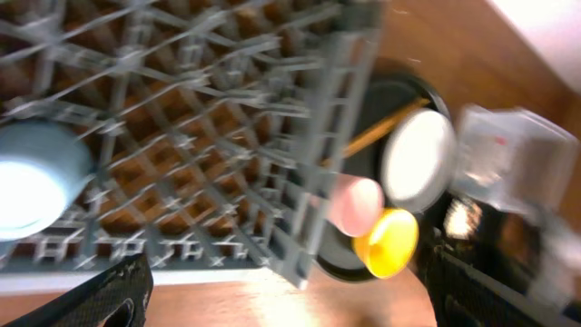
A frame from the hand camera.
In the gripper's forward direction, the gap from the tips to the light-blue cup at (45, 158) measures 10.2 cm.
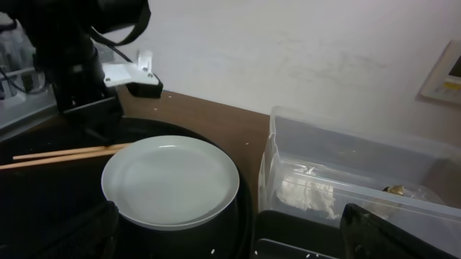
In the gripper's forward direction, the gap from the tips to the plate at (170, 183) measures 20.2 cm.
